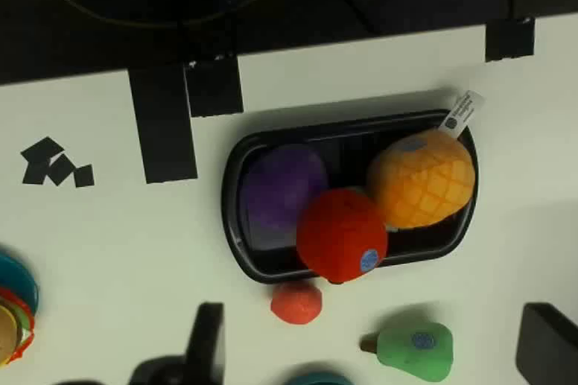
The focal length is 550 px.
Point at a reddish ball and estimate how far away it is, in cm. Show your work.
Pixel: (299, 300)
Edges: (271, 303), (322, 303)
Size in pixels = 322 - 271 = 51 px
Physical size ≈ 5.2 cm
Depth = focal length × physical size / size in pixels = 550 × 5.2 / 51 = 56.1 cm
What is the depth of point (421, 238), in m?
0.572
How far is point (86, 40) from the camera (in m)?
1.233
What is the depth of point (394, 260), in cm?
57.3
